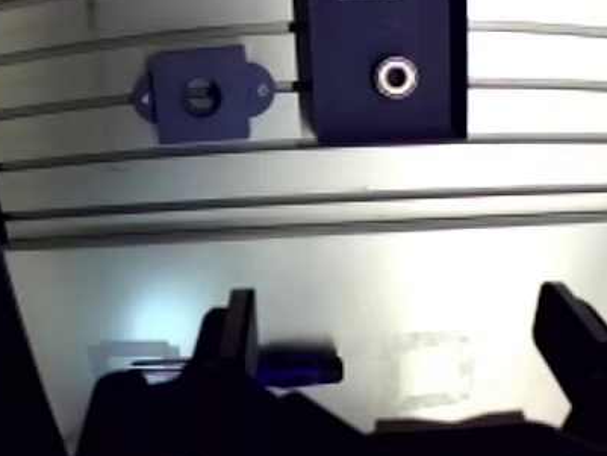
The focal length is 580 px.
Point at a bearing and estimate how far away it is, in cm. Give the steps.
Pixel: (397, 76)
Edges: (374, 78), (418, 78)
Size in the image = 418 − 374 = 44 px
Physical size ≈ 3.6 cm
Distance from the camera = focal length × physical size ÷ size in the image = 580 × 3.6 ÷ 44 = 47.5 cm
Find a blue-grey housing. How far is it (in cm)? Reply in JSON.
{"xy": [199, 93], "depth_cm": 46.7}
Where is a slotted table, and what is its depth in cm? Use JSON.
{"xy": [595, 170], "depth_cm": 49.9}
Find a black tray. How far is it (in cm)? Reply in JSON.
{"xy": [362, 100], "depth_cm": 47.1}
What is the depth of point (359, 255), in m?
0.520
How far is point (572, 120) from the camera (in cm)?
48.1
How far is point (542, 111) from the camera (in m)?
0.478
